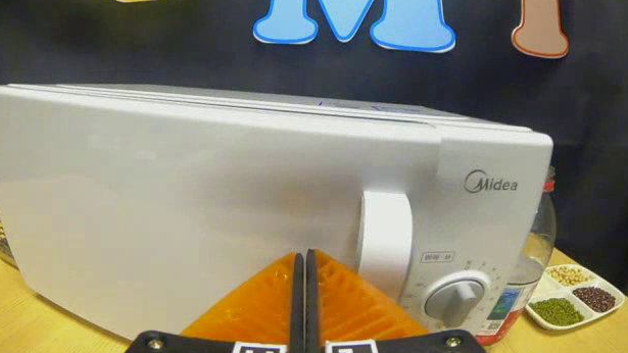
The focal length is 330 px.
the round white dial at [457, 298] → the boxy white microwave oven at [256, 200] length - 13 centimeters
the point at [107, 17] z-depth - 48 centimeters
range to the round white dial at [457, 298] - 17 centimeters
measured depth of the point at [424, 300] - 18 centimeters
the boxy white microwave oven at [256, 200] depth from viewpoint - 15 centimeters
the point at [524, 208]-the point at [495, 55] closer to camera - the point at [524, 208]
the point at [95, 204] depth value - 16 centimeters
